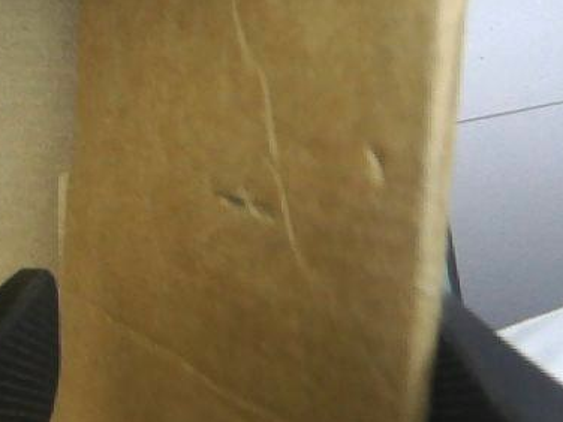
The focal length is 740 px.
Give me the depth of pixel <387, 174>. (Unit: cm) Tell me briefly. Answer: Pixel <387, 174> has a depth from the camera of 9.8 cm.
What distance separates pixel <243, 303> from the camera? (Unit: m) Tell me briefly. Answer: The distance from the camera to pixel <243, 303> is 0.122 m.
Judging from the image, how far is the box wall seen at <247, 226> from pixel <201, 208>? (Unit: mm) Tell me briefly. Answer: The box wall seen at <247, 226> and pixel <201, 208> are 12 mm apart.
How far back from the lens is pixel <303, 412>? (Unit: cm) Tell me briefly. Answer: Pixel <303, 412> has a depth from the camera of 11.5 cm.
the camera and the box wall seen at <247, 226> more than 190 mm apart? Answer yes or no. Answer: No.
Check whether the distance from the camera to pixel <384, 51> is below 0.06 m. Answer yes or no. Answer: No.
